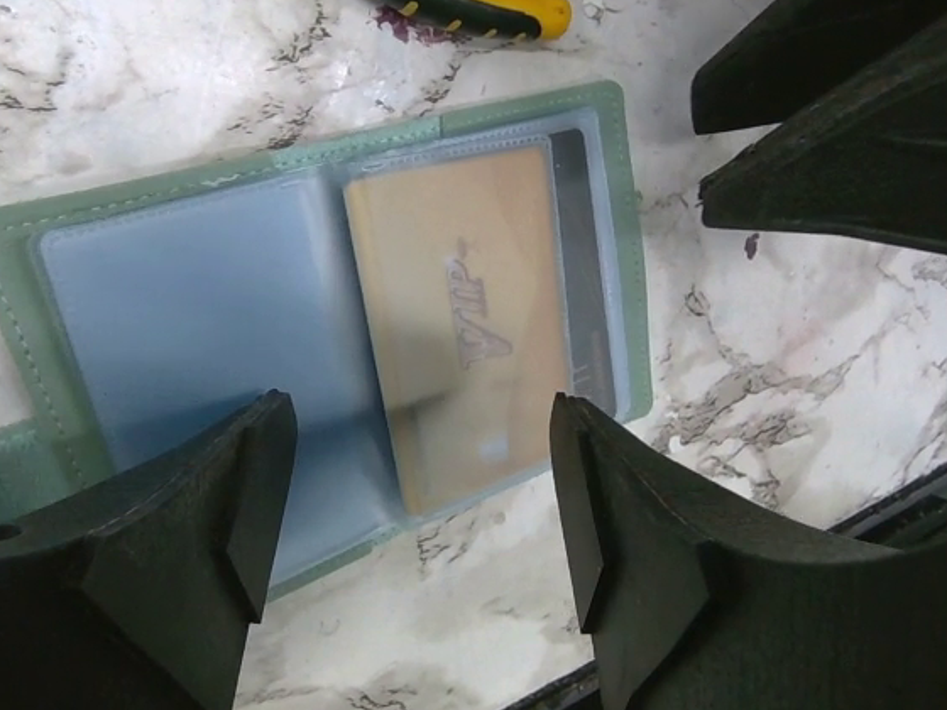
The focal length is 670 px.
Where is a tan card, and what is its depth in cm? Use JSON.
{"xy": [454, 235], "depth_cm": 16.2}
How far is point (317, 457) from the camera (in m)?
0.163
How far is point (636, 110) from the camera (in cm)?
19.8
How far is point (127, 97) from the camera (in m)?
0.130
